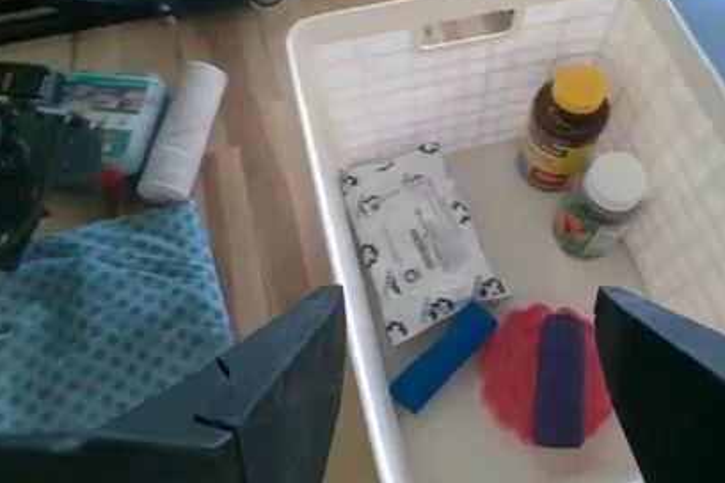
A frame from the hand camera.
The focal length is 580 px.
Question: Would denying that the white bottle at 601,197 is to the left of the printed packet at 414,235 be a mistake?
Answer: No

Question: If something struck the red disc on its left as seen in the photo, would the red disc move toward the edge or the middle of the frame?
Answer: The edge

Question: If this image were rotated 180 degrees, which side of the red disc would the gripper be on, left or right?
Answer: Right

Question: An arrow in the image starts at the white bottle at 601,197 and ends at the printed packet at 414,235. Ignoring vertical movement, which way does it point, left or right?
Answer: Left

